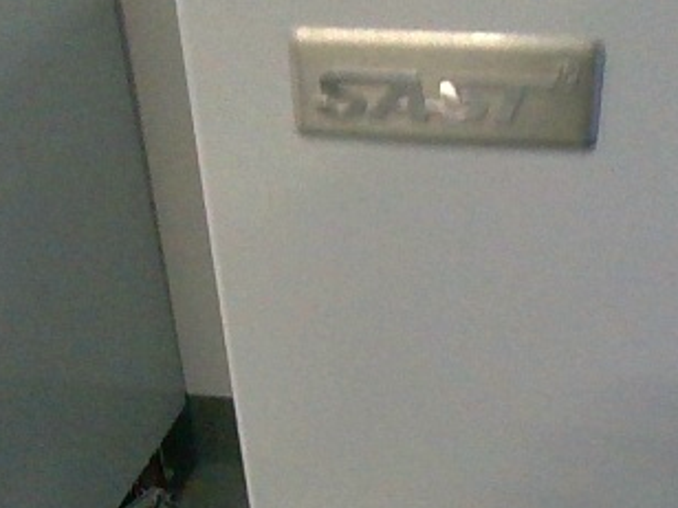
[request] Let me know the depth of the SAST badge near column 443, row 93. Report lengths in centimeters. Just the number.
[reply] 21.2
[request] quick q: the surface at column 533, row 122 under 30 centimeters from the cam?
[reply] yes
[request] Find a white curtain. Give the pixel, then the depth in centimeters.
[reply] white curtain not found
[request] is the surface at column 599, row 170 more distant from the lens than the surface at column 252, row 456
[reply] no
